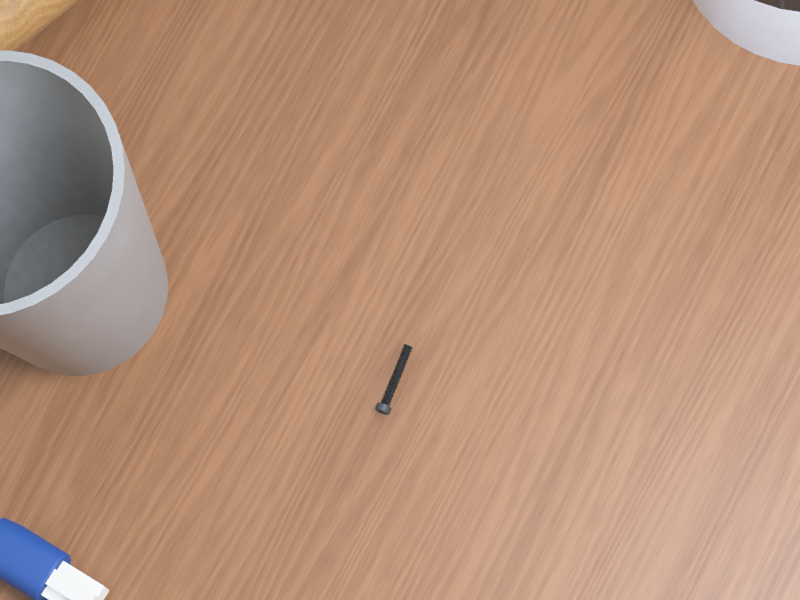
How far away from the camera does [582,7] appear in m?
0.766

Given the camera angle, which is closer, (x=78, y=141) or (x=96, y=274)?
(x=96, y=274)

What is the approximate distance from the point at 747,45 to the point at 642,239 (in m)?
0.068

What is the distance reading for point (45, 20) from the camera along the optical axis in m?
0.776

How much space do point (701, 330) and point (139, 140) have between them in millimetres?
184

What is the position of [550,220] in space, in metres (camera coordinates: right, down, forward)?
(0.045, -0.024, 0.747)

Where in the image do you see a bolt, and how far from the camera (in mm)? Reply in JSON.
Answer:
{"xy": [394, 381], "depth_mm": 736}

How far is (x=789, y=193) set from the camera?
0.739 m

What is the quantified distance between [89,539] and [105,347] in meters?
0.058

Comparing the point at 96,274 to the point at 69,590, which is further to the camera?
the point at 69,590

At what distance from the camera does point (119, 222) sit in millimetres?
666

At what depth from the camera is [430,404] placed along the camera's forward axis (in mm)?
736

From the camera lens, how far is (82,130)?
2.311 feet

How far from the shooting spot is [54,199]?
75.5 centimetres

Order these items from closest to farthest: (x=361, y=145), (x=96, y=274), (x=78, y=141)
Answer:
1. (x=96, y=274)
2. (x=78, y=141)
3. (x=361, y=145)

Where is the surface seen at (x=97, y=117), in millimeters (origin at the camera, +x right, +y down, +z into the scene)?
(-82, -49, 676)

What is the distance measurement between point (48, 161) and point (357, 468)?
12.8cm

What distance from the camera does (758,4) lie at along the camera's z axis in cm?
71.8
